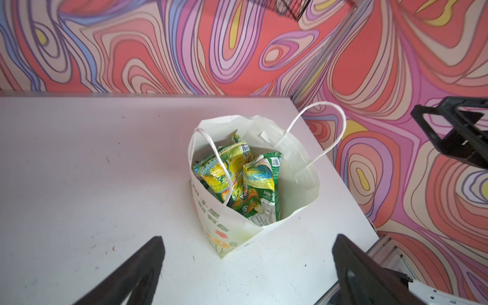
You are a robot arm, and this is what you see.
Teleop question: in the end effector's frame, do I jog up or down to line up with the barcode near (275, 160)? Move the gripper down.
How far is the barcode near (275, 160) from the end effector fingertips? Around 26.1 cm, I'd say.
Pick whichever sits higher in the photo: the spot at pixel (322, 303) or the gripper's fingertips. The gripper's fingertips are higher in the photo.
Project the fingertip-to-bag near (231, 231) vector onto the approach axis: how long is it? Around 12.3 cm to go.
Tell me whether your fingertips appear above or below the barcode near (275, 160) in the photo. The fingertips appear below the barcode near (275, 160) in the photo.
